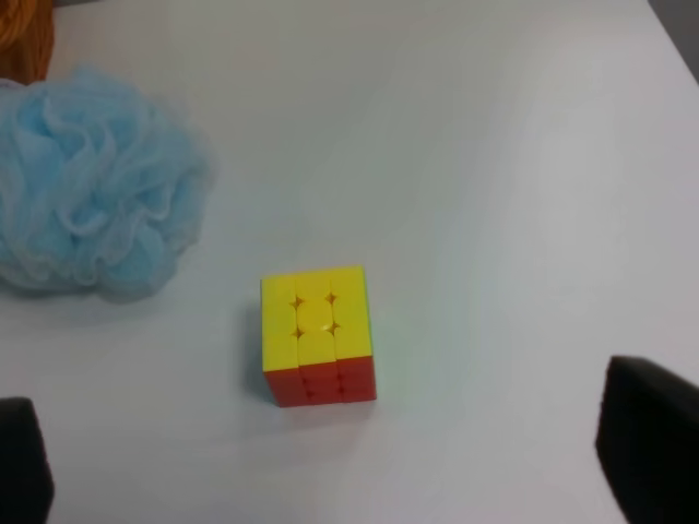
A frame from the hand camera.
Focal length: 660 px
1. please estimate depth for the multicoloured puzzle cube at (x=318, y=334)
Round it. Reply in plain English.
The multicoloured puzzle cube at (x=318, y=334) is at a depth of 10in.
2. Guess how far the spot at pixel (x=119, y=329) is from the lens. Round it. Reply in plain English.
From the lens, the spot at pixel (x=119, y=329) is about 12in away.
3. What's the distance from my viewpoint to the spot at pixel (x=356, y=379)? Round it. Reply in plain English.
From the lens, the spot at pixel (x=356, y=379) is about 10in away.
4. Estimate the camera's range to the spot at pixel (x=289, y=447). Round it. Reply in plain English.
The depth of the spot at pixel (x=289, y=447) is 11in.
